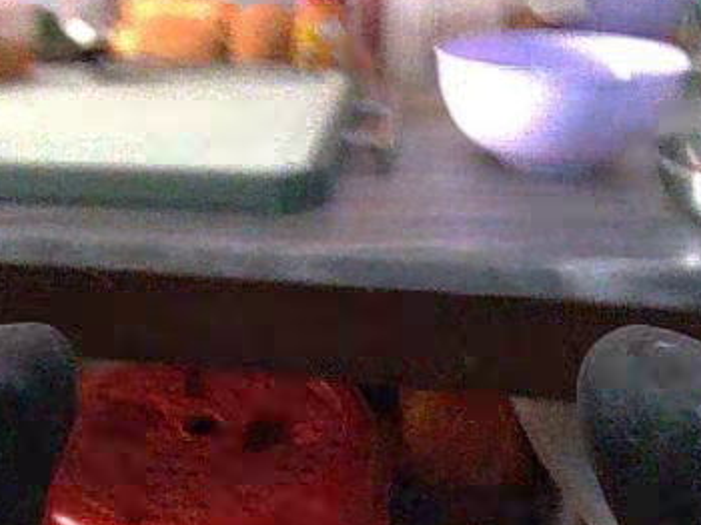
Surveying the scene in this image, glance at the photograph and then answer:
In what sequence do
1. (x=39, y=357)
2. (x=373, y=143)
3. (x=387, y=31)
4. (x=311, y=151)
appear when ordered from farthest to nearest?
(x=387, y=31) > (x=373, y=143) > (x=311, y=151) > (x=39, y=357)

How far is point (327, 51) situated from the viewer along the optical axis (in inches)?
26.69

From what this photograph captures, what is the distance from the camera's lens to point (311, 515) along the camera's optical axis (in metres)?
0.551

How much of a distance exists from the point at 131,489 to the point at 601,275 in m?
0.369

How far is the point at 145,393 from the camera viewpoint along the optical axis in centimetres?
66.9

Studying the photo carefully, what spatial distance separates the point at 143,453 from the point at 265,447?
94 mm

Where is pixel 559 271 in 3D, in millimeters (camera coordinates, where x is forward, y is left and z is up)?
(364, -92, -5)

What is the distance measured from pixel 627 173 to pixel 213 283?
0.780 feet

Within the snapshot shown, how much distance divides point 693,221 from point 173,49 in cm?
46.6

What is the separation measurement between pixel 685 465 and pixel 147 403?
2.036 feet

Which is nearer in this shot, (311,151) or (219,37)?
(311,151)

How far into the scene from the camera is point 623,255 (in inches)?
14.54

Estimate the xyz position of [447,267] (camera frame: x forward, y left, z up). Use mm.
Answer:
(367, -44, -3)

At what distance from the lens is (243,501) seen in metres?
0.554

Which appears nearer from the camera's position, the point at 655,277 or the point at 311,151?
the point at 655,277

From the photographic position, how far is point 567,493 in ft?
2.676

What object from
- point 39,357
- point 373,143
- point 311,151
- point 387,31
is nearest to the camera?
point 39,357

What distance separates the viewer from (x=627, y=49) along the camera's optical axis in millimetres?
507

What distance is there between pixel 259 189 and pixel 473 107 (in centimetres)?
13.1

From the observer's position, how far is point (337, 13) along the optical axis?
2.205ft

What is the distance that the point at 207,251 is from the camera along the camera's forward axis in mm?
372

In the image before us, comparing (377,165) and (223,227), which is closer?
(223,227)

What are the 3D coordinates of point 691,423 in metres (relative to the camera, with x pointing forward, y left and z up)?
(0.078, -0.032, -0.015)
